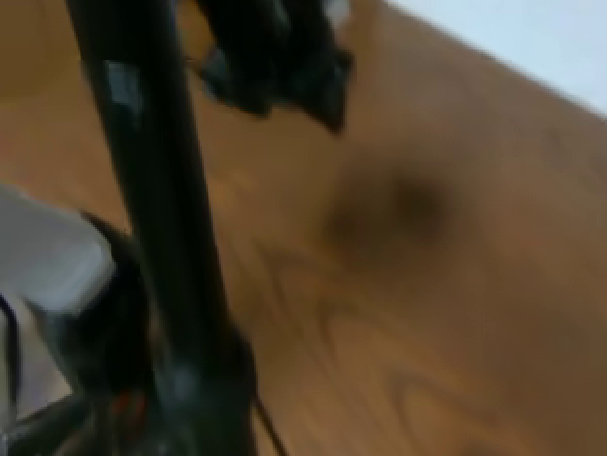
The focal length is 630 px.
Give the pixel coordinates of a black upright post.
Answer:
[150,165]

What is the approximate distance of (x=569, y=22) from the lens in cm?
90.6

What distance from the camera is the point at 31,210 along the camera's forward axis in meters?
0.429

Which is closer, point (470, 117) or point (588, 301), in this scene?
point (588, 301)

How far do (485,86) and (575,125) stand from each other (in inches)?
6.53

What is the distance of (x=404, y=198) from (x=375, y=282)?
151 millimetres

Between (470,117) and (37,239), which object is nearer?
(37,239)

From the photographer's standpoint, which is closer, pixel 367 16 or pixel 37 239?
pixel 37 239

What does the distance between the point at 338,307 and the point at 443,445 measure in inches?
7.33

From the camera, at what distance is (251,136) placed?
0.917 meters

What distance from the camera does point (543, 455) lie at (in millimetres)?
525

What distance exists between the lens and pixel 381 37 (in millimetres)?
1142

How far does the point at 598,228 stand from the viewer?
734 mm

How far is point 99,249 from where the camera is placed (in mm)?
471

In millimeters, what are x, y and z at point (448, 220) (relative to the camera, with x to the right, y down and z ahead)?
(182, -9, 762)

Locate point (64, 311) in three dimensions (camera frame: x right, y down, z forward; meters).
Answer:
(-0.157, 0.056, 0.457)

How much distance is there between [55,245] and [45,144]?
0.533 meters

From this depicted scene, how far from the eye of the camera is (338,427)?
0.564 m
